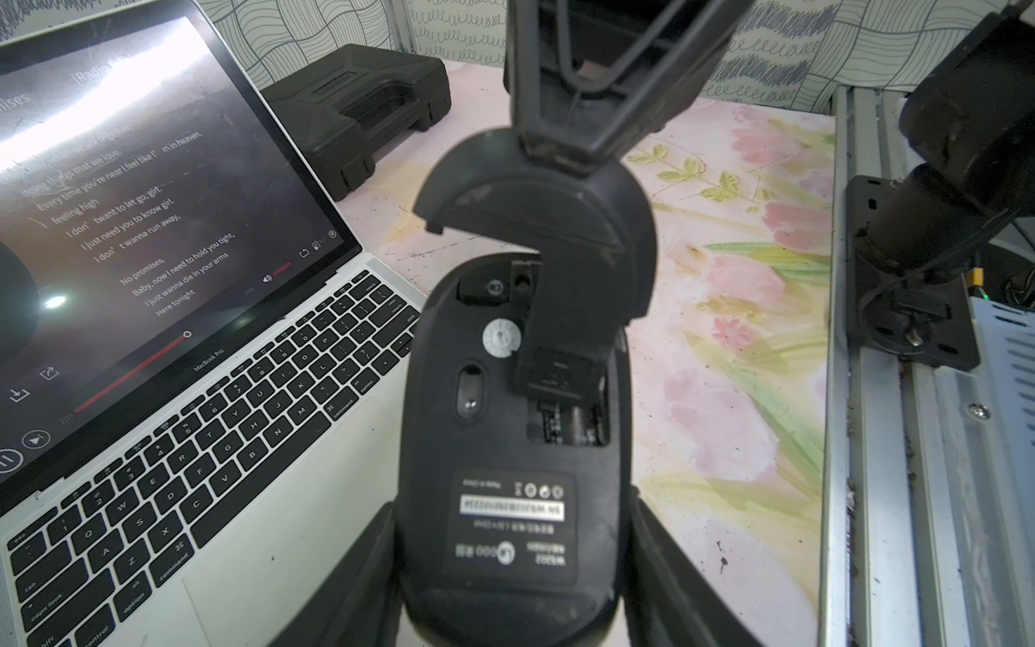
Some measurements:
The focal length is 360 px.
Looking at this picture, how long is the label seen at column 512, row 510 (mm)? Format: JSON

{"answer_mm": 27}

